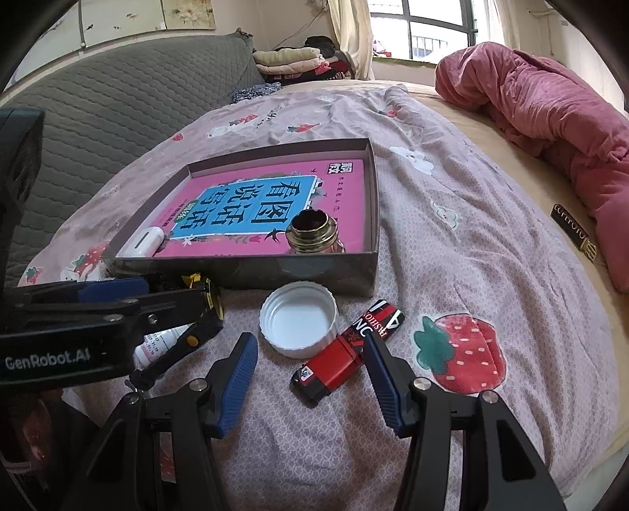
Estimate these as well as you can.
What's the distance from my viewpoint to the spot at pixel (406, 122)? Reply in plain English. The z-distance from the camera to the spot at pixel (406, 122) is 0.420 m.
the depth at the spot at pixel (252, 477)? Reply in plain English. Relative to the camera, the spot at pixel (252, 477) sits at a depth of 0.097 m.
what depth is the spot at pixel (477, 349) at
Reply in plain English. From where the picture was taken, the spot at pixel (477, 349) is about 0.117 m away.
Tell me the distance from the camera to the spot at pixel (303, 348). Reply in plain English. The depth of the spot at pixel (303, 348) is 0.135 m.
What's the distance to the spot at pixel (499, 232) from the camera position? Reply in plain English. The image puts the spot at pixel (499, 232) at a depth of 0.184 m.
